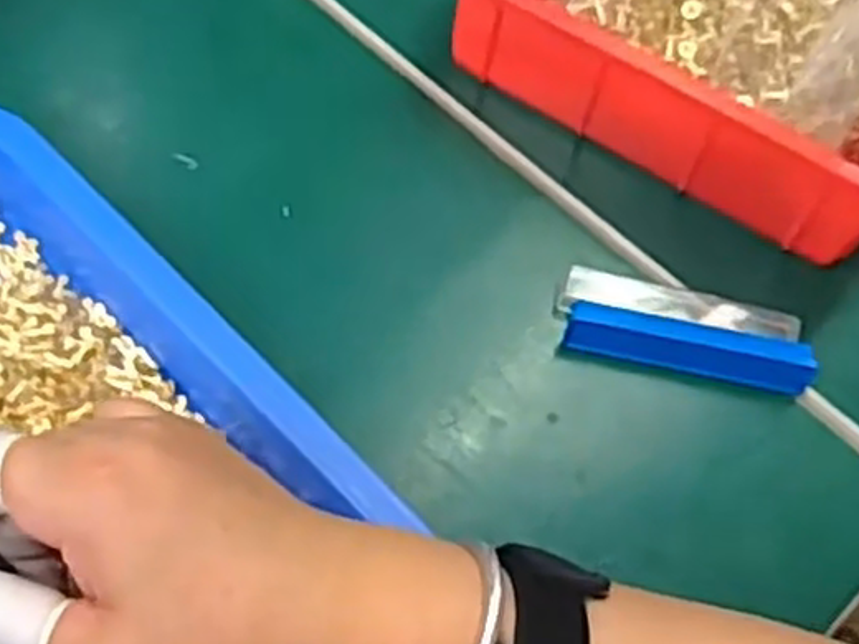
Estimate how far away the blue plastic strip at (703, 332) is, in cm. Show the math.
Endpoints: (559, 306), (817, 363)
Actual size ≈ 10.1 cm
Size in pixels = √((817 - 559)² + (363 - 306)²) = 264 px
Focal length ≈ 1110 px
Distance = focal length × actual size / size in pixels = 1110 × 10.1 / 264 = 42.5 cm
